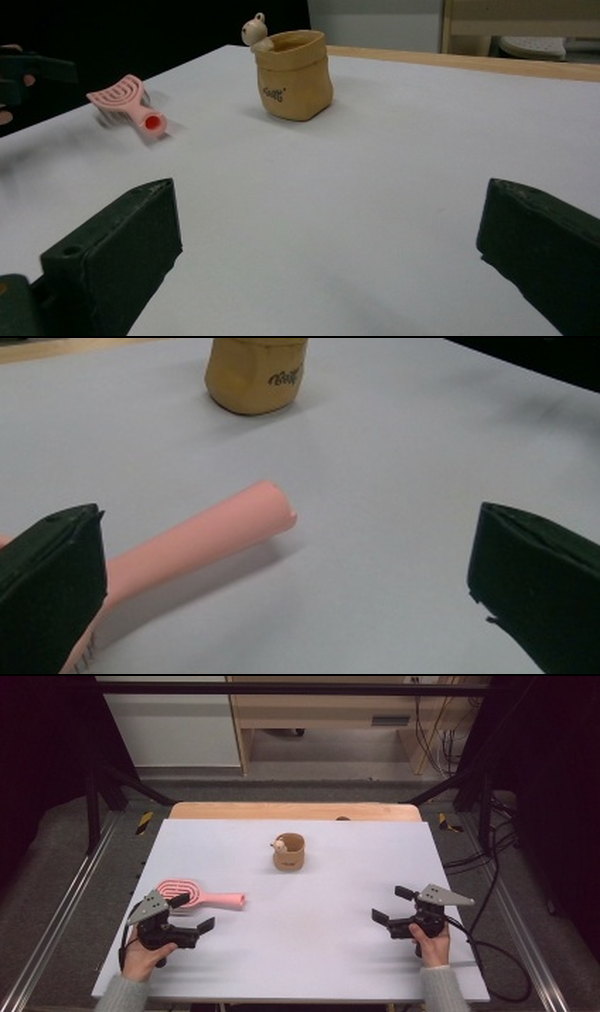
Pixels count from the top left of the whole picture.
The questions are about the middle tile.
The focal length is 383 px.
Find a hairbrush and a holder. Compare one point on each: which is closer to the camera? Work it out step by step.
Hairbrush: pixel (190, 539), depth ~ 17.4 cm
Holder: pixel (259, 358), depth ~ 29.0 cm
Compare the depths: 17.4 < 29.0
Answer: hairbrush
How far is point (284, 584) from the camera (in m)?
0.193
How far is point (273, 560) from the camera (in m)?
0.205
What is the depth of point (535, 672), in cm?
17.3
